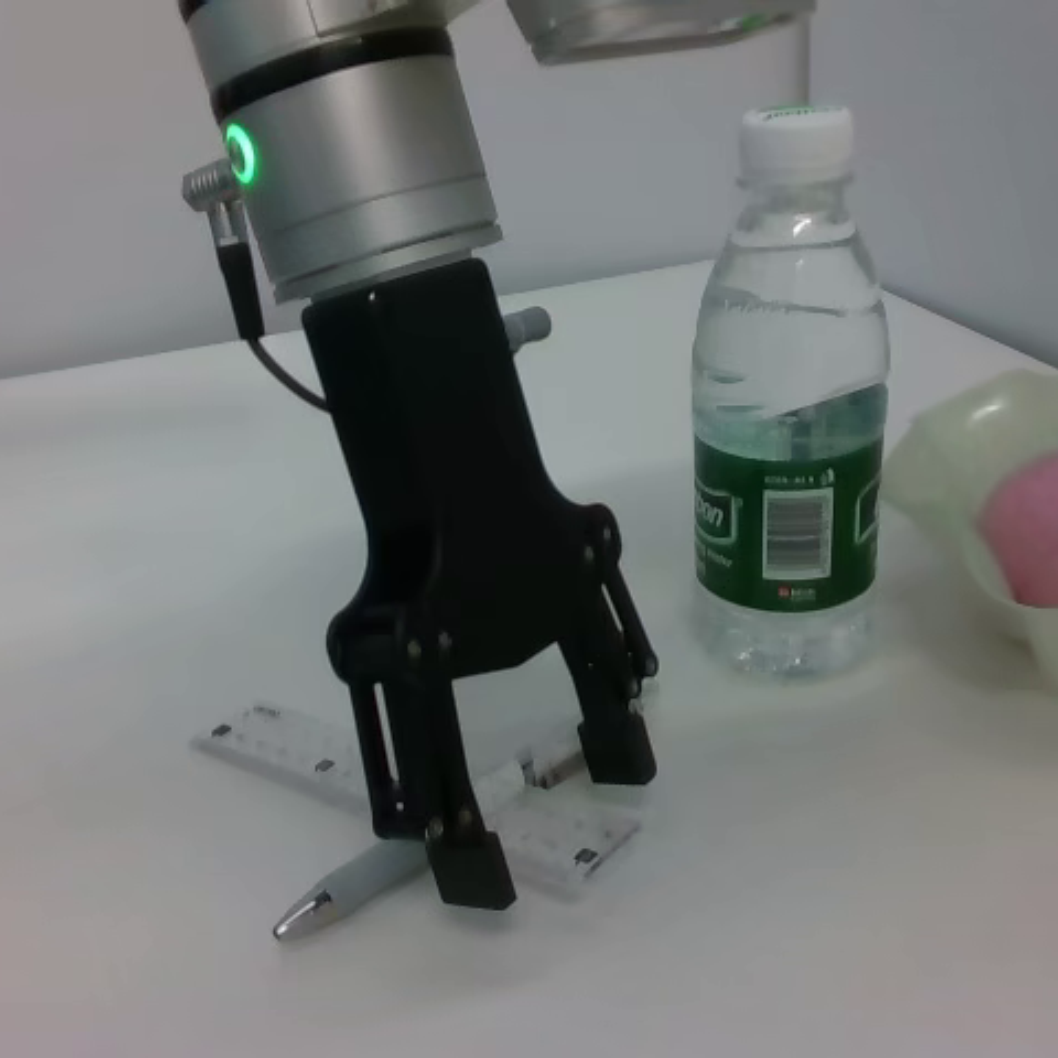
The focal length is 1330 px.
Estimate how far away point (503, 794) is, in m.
0.387
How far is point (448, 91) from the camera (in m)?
0.301
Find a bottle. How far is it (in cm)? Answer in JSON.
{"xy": [792, 329], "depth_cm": 38.8}
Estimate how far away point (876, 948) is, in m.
0.333
